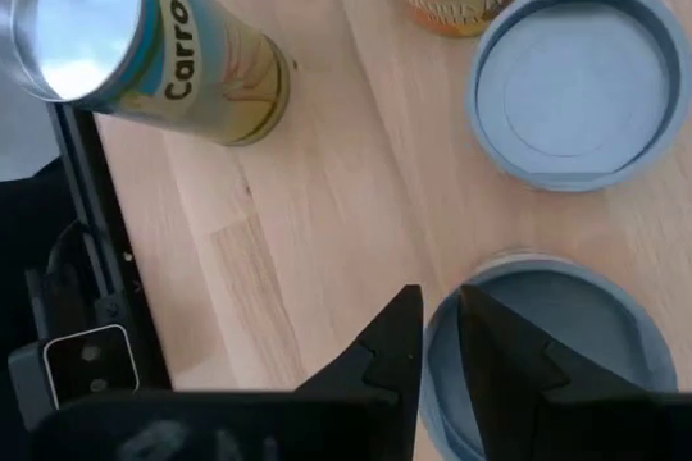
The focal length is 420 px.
What's the sideways correction so the jaws line up with the orange-print can at (465,21)? Measure in inches. Answer in JSON. Use signs: + is left.
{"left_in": -0.4}
Determine the axial distance between the fingertips and the orange-print can at (465,21). Measure in inches. Answer in JSON.
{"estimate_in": 2.8}
wrist cam: the orange-print can at (465,21) above or below the jaws' center line, how far
Measure in inches. Answer in JSON. Use signs: + is up.
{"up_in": 2.9}
